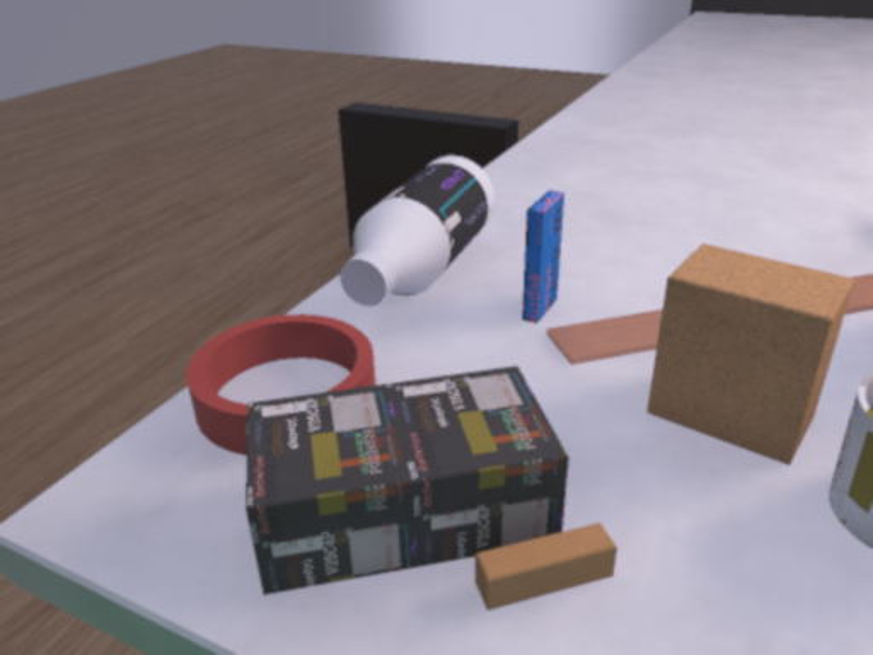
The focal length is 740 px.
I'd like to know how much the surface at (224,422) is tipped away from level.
90°
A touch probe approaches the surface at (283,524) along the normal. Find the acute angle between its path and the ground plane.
0°
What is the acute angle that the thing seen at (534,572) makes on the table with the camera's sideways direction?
17°
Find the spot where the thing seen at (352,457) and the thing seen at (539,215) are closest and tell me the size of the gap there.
4.4 in
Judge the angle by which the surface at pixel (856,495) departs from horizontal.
88°
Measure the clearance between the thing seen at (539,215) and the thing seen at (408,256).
2.1 in
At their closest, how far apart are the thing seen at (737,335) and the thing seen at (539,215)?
3.4 in
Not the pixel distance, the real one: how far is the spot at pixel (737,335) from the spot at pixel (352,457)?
6.8 in
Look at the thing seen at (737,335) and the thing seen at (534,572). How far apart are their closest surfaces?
3.7 in
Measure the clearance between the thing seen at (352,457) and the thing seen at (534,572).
0.3 in
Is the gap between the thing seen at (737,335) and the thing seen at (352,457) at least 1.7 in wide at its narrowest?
yes
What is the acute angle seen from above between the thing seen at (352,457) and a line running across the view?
12°
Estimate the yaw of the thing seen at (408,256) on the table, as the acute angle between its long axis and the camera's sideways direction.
67°
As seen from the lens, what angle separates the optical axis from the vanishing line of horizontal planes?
31°
